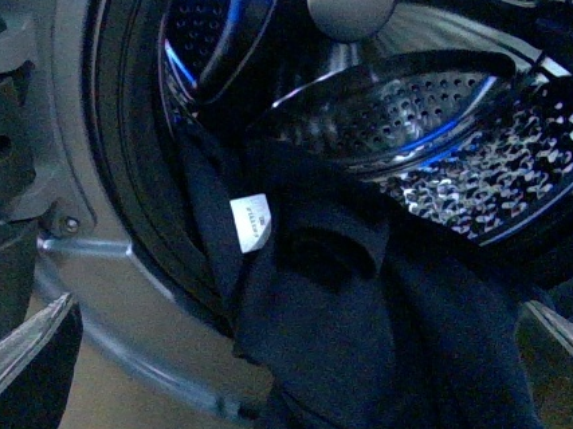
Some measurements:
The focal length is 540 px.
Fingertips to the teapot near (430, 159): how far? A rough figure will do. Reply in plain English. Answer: This photo doesn't show any teapot.
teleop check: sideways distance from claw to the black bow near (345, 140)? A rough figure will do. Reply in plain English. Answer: This image doesn't seem to have a black bow in it.
How long is a straight line from the fingertips to the white label near (248, 223)? A rough figure will do. Reply in plain English. Answer: 255mm.
